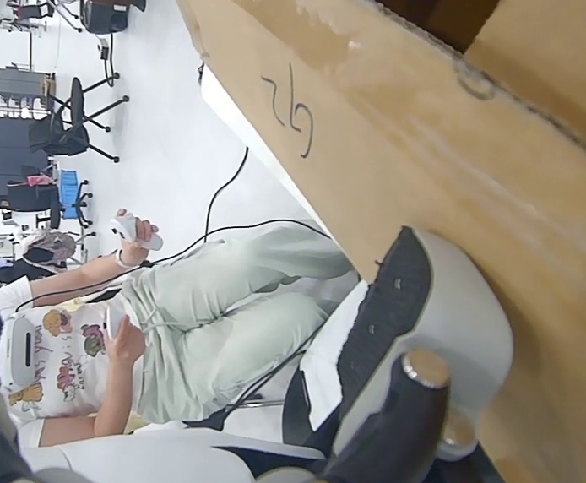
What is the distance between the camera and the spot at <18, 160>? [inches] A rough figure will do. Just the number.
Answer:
143
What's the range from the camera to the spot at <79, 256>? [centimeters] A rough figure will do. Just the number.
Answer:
421
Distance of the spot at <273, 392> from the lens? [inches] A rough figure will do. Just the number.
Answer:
44
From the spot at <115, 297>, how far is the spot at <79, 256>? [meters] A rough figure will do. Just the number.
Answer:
3.79
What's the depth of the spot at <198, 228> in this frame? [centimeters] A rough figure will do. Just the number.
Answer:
202
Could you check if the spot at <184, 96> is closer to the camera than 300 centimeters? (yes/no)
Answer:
yes
